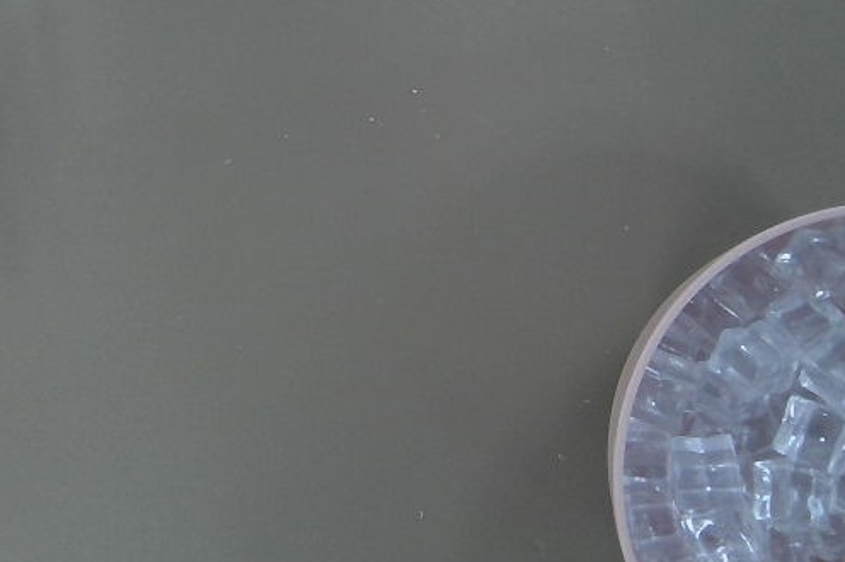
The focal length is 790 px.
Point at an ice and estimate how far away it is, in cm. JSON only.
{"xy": [815, 435], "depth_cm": 30.5}
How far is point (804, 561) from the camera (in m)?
0.309
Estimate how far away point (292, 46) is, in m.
0.393
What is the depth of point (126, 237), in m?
0.391
